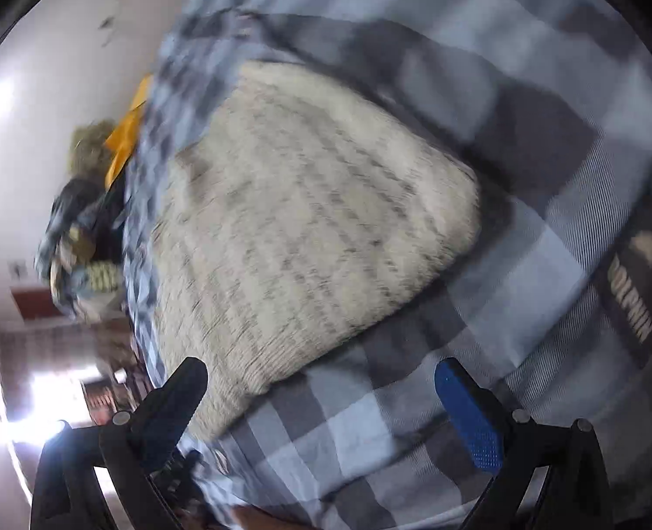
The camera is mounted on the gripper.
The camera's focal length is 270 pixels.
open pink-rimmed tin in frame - Nope.
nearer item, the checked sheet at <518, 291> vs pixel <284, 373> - The checked sheet at <518, 291>.
